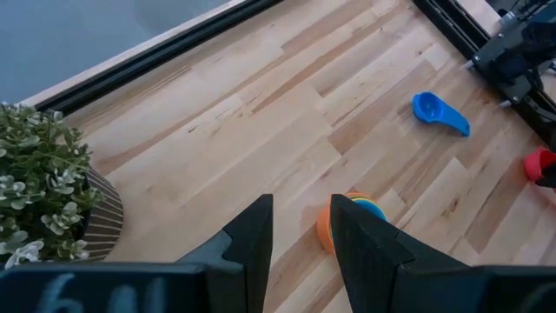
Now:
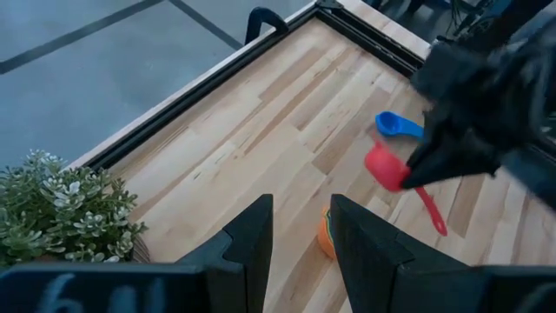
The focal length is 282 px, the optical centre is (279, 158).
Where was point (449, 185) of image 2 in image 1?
[479, 190]
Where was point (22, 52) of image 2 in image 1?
out of view
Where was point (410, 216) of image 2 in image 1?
[425, 221]
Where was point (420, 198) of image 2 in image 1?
[441, 201]
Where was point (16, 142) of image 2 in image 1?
[23, 48]
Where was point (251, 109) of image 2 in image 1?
[270, 60]
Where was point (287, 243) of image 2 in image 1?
[281, 225]
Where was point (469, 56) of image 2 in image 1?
moved
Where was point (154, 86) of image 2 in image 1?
[174, 12]
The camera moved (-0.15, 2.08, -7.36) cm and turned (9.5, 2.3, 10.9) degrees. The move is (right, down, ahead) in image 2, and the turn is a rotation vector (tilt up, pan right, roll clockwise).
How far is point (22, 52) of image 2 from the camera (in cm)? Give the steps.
In image 1: out of view, so can't triangulate
Estimated depth ~ 147.8 cm
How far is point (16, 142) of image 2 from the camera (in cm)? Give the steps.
In image 1: (23, 48)
Lens distortion: small
With the camera's turn undone = (23, 48) rotated by (-9.5, -2.3, -10.9) degrees = (-1, 146)
Disparity in x = -1 - 16 = -17 px
Pixels from centre = -1 - 279 = -280 px
Depth = (focal length * move right - pixels from centre * move ahead) / disparity = (282 * (-0.15) - (-280) * (-7.36)) / (-17) = (-42.3 - 2060.8) / (-17) = -2103.1 / (-17) = 123.7 cm
